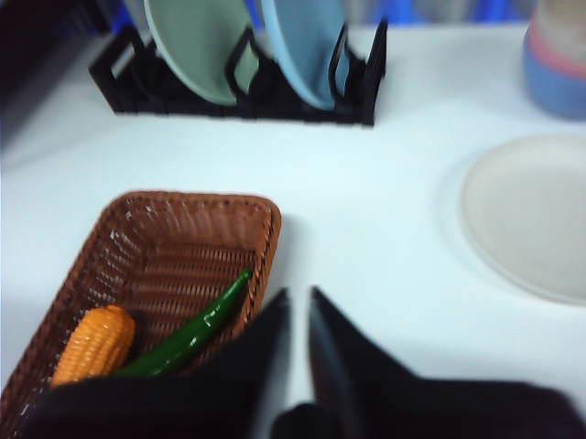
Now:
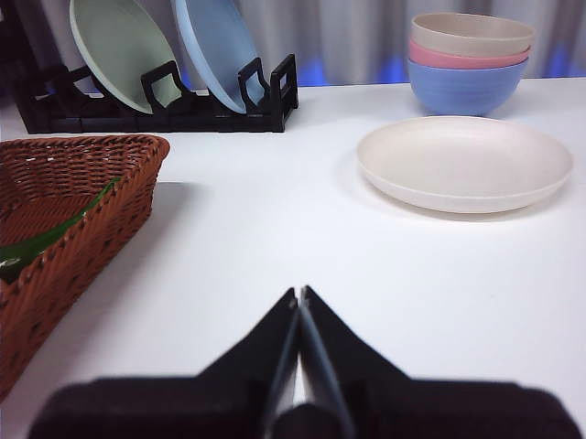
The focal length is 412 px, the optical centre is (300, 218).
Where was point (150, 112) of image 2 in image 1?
[234, 102]
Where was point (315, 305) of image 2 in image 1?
on the gripper
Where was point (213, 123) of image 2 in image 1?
[300, 112]
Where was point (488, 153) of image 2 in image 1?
out of view
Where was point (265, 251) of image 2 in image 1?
[375, 323]
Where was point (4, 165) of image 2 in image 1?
[130, 219]
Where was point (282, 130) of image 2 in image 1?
[372, 121]
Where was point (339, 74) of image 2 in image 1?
[433, 8]
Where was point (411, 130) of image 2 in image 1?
[520, 151]
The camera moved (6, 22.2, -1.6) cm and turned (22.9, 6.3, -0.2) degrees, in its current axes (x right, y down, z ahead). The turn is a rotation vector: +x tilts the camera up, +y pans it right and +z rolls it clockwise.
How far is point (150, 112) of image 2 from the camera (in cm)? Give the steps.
In image 1: (234, 102)
Lens distortion: small
With the camera's turn undone = (234, 102) rotated by (-22.9, -6.3, 0.2) degrees = (189, 269)
Disparity in y = 269 - 112 = 157 px
Pixels from centre = 269 - 218 = 51 px
Depth = (focal length * move down - pixels from centre * move ahead) / disparity = (412 * 22.2 - 51 * (-1.6)) / 157 = (9146.4 - (-81.6)) / 157 = 9228 / 157 = 58.8 cm
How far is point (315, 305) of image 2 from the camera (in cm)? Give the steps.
In image 1: it moves with the camera, so can't triangulate
Estimated depth ≈ 11.4 cm
